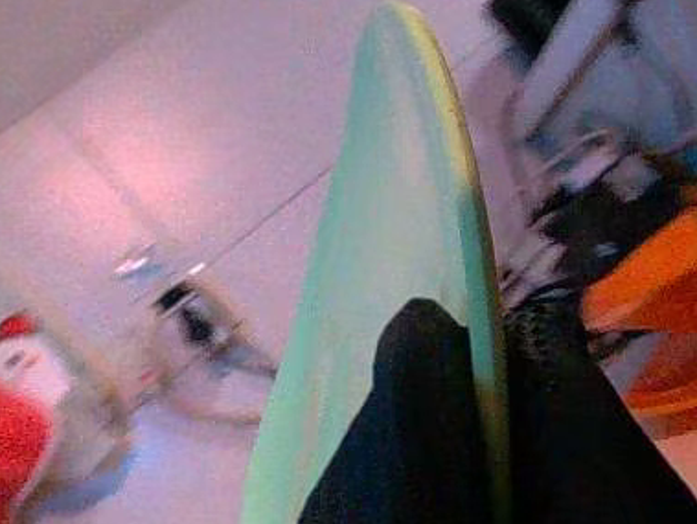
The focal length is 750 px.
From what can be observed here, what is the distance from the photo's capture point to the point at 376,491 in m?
0.06

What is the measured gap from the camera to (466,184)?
0.277 feet

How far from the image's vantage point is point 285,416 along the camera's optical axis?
9.12 inches

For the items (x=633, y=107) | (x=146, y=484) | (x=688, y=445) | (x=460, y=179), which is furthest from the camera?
(x=146, y=484)

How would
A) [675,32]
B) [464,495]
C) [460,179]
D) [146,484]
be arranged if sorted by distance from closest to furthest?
[464,495] → [460,179] → [675,32] → [146,484]

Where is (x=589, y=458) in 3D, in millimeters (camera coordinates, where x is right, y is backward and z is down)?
(21, -63, 17)

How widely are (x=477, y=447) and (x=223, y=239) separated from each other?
849 millimetres

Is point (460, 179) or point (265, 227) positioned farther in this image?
point (265, 227)

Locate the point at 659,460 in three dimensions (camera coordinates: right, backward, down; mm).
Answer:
(29, -65, 18)

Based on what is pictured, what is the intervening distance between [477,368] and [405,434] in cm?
1.4

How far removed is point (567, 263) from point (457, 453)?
68.6 centimetres

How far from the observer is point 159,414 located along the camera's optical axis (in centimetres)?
86.3

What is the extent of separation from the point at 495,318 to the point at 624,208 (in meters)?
0.64

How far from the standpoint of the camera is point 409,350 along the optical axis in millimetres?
76

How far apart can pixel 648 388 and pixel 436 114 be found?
1.092 feet

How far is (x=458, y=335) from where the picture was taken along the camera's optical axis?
79 millimetres

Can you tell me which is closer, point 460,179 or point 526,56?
point 460,179

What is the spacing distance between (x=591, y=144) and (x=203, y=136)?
0.47m

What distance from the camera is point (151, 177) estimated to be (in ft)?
3.03

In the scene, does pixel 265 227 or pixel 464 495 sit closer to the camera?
pixel 464 495

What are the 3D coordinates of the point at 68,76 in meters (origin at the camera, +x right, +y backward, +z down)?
(-0.342, -0.952, -0.229)

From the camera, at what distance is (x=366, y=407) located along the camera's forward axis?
0.07 meters

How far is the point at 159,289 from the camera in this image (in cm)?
89.5
